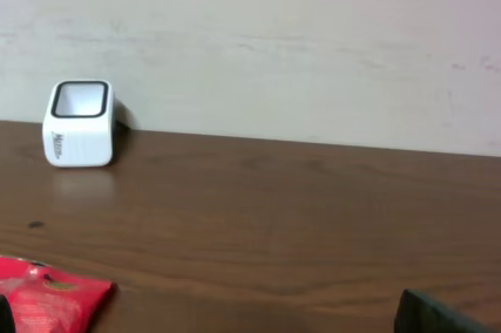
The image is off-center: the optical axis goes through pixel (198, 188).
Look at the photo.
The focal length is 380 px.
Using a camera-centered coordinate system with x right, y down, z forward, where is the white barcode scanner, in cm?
(-15.1, -8.1, 47.8)
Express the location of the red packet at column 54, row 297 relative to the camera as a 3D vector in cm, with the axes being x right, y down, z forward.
(-10.3, 7.8, 27.1)
